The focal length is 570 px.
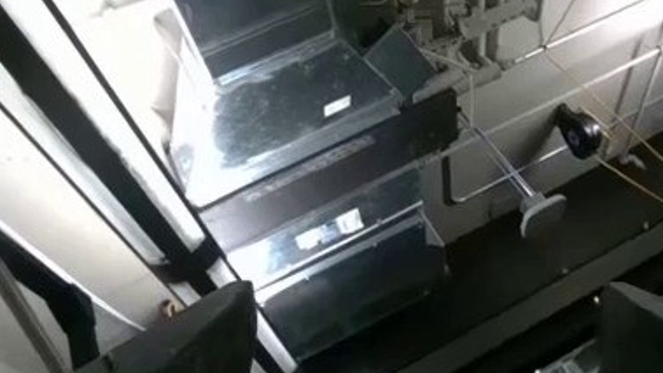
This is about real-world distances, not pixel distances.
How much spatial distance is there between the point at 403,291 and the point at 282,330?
0.83m

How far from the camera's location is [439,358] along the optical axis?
3558mm

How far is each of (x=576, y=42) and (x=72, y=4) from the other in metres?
2.63

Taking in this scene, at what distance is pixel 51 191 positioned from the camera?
2.68m

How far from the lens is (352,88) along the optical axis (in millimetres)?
2274

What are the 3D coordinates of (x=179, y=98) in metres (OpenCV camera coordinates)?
(-0.603, -0.348, 2.357)

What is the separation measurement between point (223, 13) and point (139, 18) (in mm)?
717

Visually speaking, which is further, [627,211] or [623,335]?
[627,211]

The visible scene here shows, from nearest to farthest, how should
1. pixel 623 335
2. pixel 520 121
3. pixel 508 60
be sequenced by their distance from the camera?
1. pixel 623 335
2. pixel 508 60
3. pixel 520 121

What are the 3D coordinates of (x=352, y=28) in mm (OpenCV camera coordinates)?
(80, -564, 2066)

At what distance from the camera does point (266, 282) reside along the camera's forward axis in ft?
10.02

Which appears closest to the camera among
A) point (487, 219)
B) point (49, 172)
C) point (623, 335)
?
point (623, 335)

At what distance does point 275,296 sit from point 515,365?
5.235 ft

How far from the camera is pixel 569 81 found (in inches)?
137.24

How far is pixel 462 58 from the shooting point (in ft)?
8.92

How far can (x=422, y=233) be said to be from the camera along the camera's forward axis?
11.096 ft

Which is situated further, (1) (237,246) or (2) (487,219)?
(2) (487,219)

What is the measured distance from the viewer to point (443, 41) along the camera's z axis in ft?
8.41

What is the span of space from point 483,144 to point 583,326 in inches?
53.59

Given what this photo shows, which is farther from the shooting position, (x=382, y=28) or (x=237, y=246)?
(x=237, y=246)

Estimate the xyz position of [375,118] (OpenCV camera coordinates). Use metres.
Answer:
(0.195, -0.293, 2.468)

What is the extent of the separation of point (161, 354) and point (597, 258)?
13.589ft

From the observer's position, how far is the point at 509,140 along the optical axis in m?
3.66
